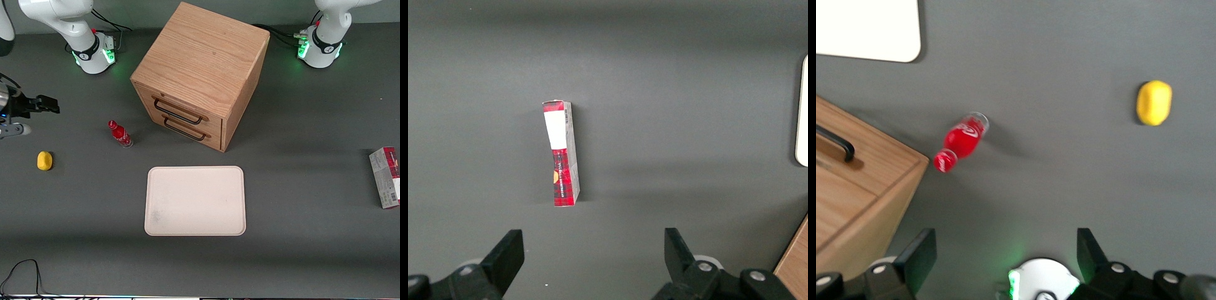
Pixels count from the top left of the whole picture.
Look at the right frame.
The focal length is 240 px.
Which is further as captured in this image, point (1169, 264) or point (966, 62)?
point (1169, 264)

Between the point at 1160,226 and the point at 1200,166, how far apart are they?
16.8 centimetres

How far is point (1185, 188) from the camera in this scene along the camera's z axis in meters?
0.528

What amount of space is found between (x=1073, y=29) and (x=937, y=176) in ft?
1.385

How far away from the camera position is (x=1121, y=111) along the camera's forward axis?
1.547 ft

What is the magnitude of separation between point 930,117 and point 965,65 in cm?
13.3

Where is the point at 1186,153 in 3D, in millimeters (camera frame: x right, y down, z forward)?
(350, 7, 497)

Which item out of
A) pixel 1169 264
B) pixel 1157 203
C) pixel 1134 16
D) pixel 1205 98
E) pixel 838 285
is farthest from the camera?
pixel 1169 264

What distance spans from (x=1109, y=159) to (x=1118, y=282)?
458mm

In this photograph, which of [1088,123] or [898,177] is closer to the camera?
[898,177]

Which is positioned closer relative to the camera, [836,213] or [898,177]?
[836,213]

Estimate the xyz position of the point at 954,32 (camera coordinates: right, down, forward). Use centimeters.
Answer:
(-11.6, -21.5, 43.6)

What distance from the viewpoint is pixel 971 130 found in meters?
0.411

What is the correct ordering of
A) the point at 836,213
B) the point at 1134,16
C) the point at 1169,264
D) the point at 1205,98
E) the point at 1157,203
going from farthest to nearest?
the point at 1169,264 > the point at 1157,203 > the point at 1205,98 > the point at 1134,16 > the point at 836,213

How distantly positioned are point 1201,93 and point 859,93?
675 mm

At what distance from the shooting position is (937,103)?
0.491 metres

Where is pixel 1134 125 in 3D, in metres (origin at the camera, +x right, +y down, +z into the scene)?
(0.232, -0.050, 0.481)

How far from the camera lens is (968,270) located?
0.680 metres

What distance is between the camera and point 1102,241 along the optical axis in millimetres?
603

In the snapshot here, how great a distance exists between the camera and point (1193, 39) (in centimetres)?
41.3

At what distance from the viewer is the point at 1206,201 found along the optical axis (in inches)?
21.22

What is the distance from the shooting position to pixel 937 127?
1.681ft

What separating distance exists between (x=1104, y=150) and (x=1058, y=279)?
13.62 inches
